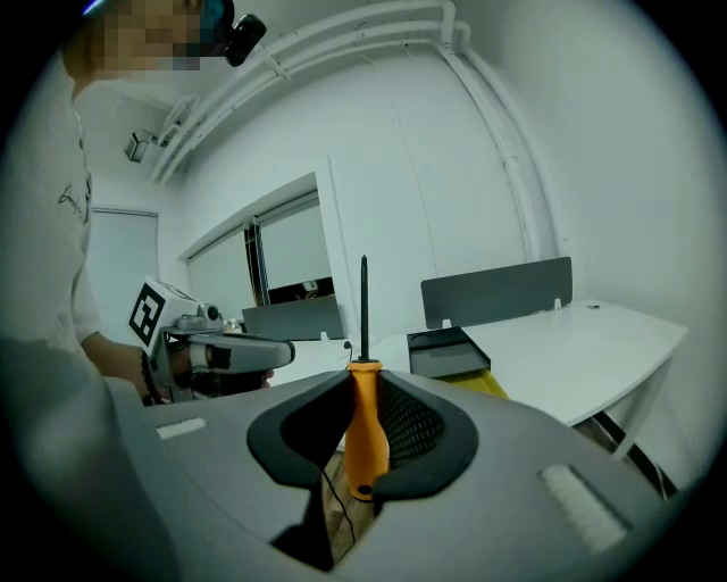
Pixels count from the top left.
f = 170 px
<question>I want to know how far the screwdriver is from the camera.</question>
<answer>103 mm</answer>
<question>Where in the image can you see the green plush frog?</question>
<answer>no green plush frog in this image</answer>
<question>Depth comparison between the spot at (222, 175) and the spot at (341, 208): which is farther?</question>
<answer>the spot at (222, 175)</answer>
